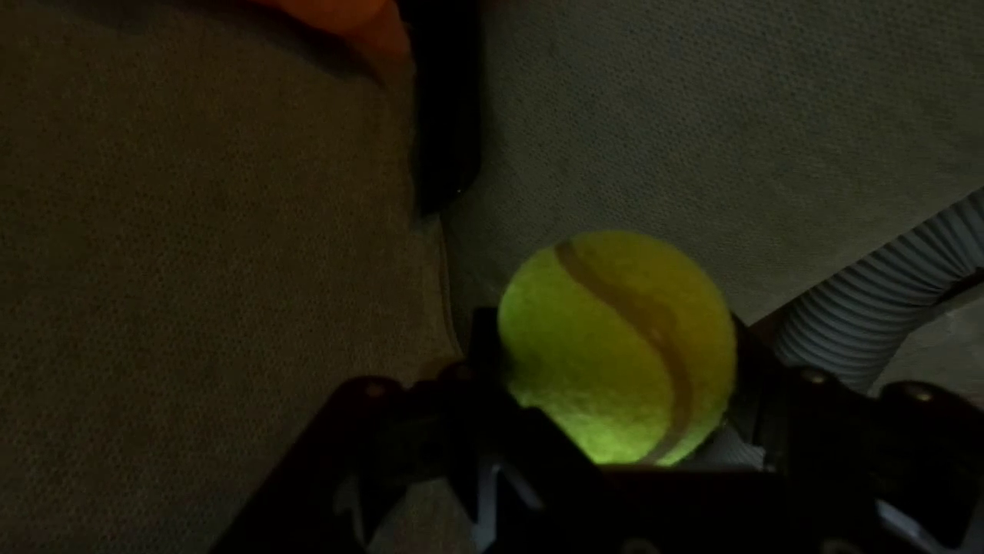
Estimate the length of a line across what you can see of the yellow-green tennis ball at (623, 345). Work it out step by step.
True size ≈ 6.1 cm
Edge pixels: (522, 266), (719, 420)
Apparent size = √((719 − 522)² + (420 − 266)²) = 250 px
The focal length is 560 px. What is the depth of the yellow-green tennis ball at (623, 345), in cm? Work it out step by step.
Depth = focal length × true size / apparent size = 560 × 6.1 / 250 = 13.7 cm
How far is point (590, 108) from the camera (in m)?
0.300
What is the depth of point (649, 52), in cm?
28.1
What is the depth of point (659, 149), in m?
0.283
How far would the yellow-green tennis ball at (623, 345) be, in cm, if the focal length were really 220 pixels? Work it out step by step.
Depth = focal length × true size / apparent size = 220 × 6.1 / 250 = 5.4 cm
